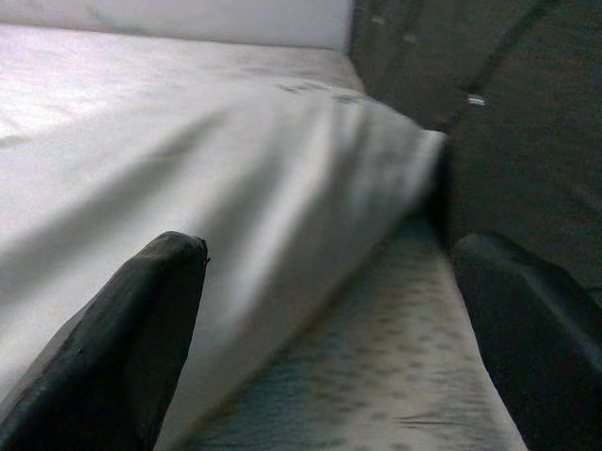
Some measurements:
<question>Which is farther from the spot the photo was taken from, the point at column 487, row 339 or the point at column 443, row 344?</question>
<answer>point at column 443, row 344</answer>
<question>quick check: the bed near column 395, row 377 or the point at column 160, row 274 closer to cam?</question>
<answer>point at column 160, row 274</answer>
<question>the camera and the point at column 484, row 114 less than 20 cm apart? Reply YES or NO.</question>
<answer>NO</answer>
<question>Say which is nearer to the lens: the point at column 352, row 370 or the point at column 288, row 187.</question>
<answer>point at column 288, row 187</answer>
<question>how far away is the point at column 348, row 420 from the camera in this shot
Give it in centimetres. Round it. Number only.</question>
<answer>27</answer>
